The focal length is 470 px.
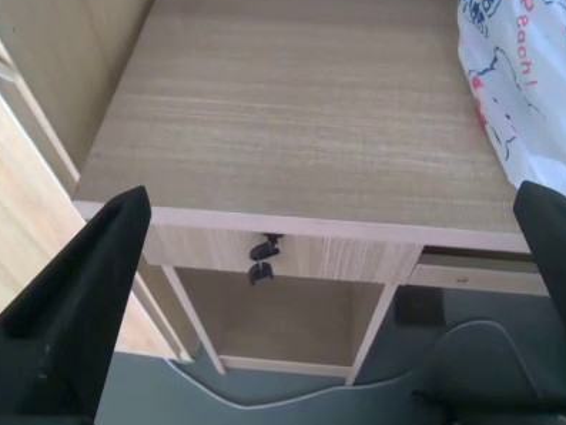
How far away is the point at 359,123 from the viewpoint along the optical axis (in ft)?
1.41

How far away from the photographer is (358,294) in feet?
2.66

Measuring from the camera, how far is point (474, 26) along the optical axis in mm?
439

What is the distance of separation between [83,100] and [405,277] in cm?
35.5

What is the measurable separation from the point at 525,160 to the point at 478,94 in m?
0.09

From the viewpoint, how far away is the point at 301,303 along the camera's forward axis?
923 mm

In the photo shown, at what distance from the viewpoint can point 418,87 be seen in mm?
457

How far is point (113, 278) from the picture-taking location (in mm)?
103

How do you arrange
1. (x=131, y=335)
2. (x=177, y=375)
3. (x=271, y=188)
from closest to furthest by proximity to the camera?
(x=271, y=188) → (x=131, y=335) → (x=177, y=375)

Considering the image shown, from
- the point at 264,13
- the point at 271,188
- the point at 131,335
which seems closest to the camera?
the point at 271,188

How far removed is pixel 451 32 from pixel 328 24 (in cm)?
13.1

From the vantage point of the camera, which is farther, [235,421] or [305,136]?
[235,421]

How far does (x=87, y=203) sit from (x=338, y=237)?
0.679 ft

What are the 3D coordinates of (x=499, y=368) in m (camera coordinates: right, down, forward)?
(0.437, 0.317, 0.950)

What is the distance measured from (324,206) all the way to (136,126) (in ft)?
0.62

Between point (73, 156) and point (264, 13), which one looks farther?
point (264, 13)

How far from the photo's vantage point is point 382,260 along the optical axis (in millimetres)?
451

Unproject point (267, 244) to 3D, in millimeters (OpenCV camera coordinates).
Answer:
(-15, 29, 409)

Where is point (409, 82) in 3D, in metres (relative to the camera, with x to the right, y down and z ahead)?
(0.122, -0.126, 0.461)

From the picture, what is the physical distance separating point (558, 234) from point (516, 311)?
102.9cm

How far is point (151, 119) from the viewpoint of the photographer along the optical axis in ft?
1.42

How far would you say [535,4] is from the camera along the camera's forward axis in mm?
350

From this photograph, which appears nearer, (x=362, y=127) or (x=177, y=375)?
(x=362, y=127)
